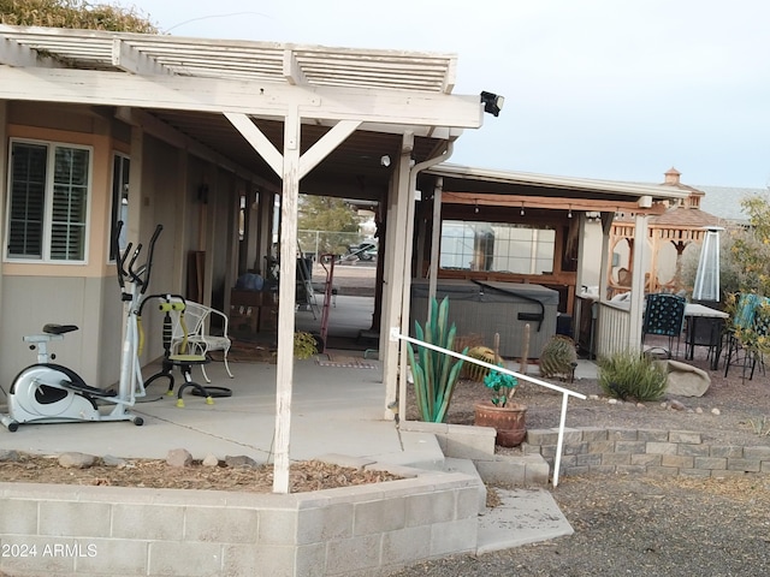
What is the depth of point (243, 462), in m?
5.424
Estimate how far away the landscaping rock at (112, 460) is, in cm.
529.7
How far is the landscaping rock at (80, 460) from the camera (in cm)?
518.0
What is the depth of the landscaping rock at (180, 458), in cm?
533.2
